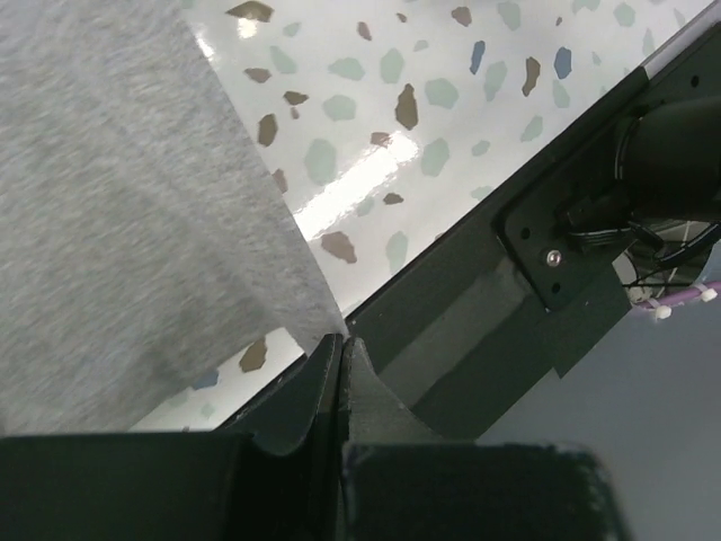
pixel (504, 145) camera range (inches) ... 9.2
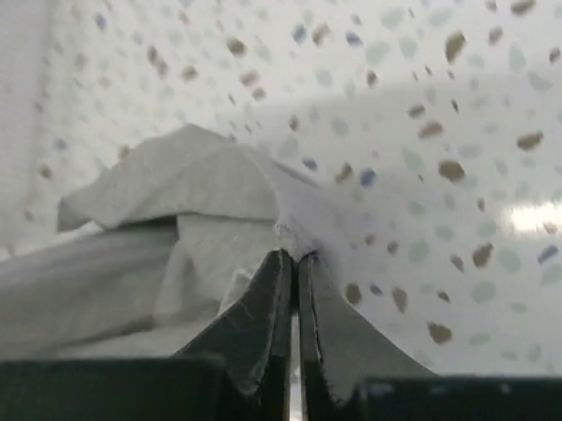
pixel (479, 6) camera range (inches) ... 17.5
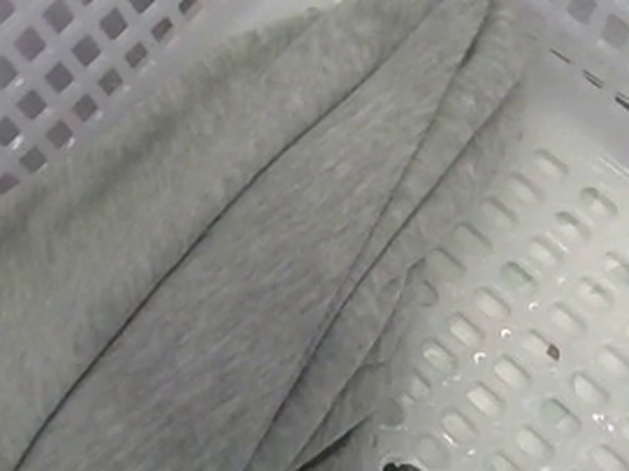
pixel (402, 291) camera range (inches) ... 8.9
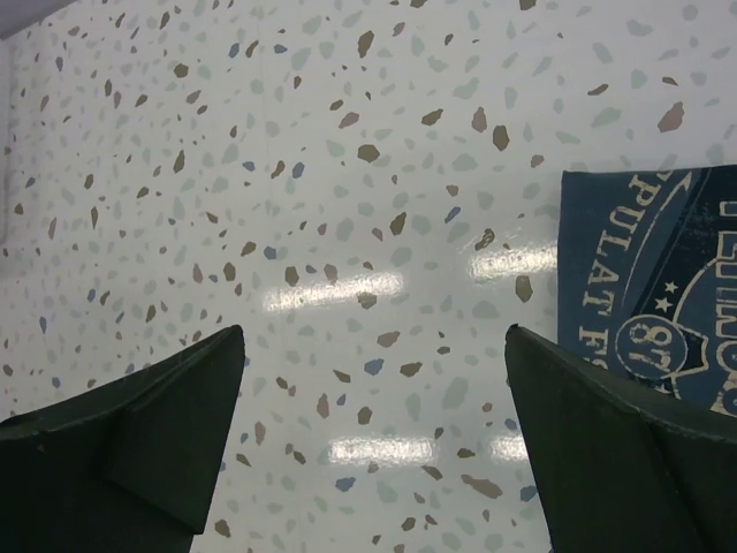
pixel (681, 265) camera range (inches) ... 10.2
